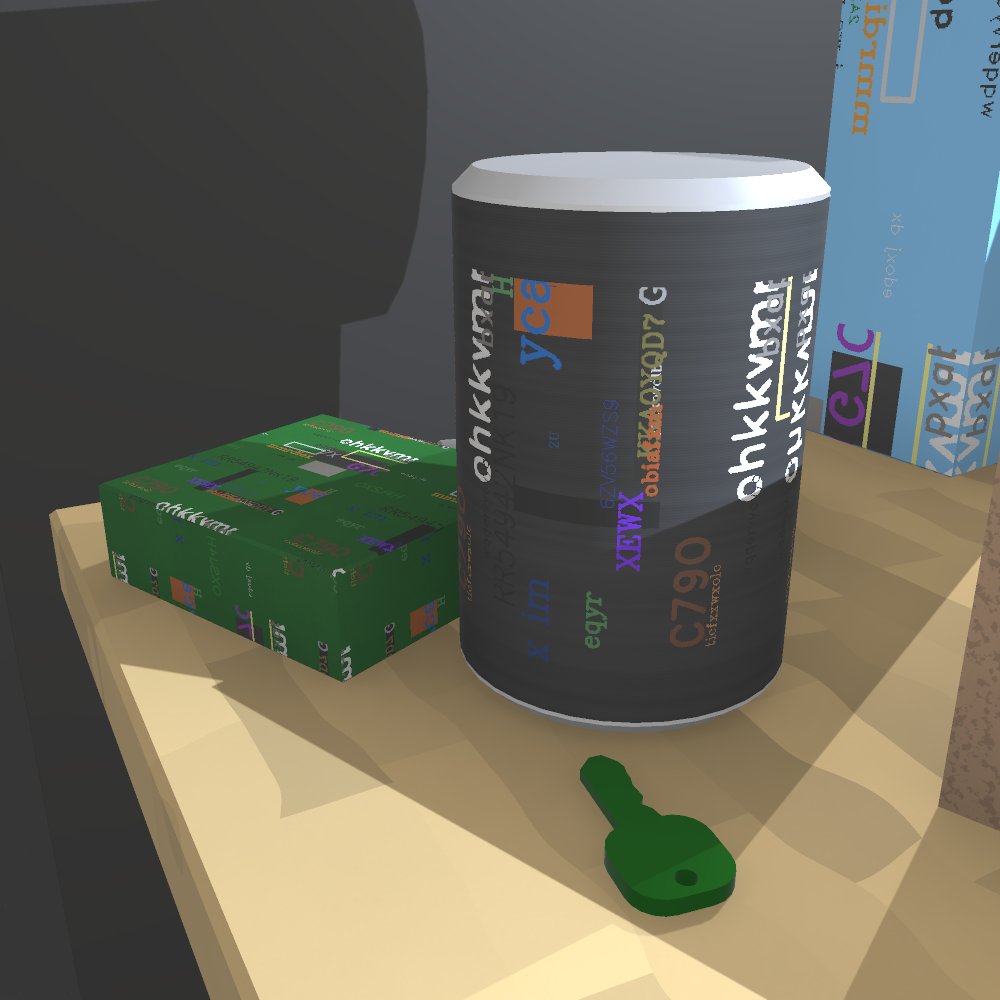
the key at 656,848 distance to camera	0.187 metres
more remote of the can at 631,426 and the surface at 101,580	the surface at 101,580
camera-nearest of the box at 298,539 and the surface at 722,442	the surface at 722,442
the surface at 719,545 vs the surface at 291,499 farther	the surface at 291,499
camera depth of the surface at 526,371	0.202 metres
